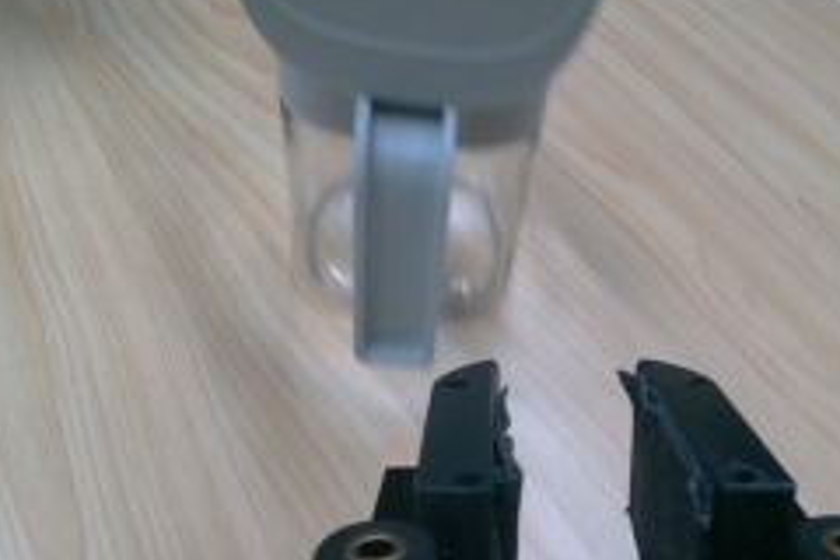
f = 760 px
What's the handle's width? Answer in mm.
=> ~20 mm.
Please report the distance between the lens and the handle. Answer in mm.
=> ~161 mm.
How far away does the lid sit from the point where this was shot? Answer in mm.
=> ~151 mm.
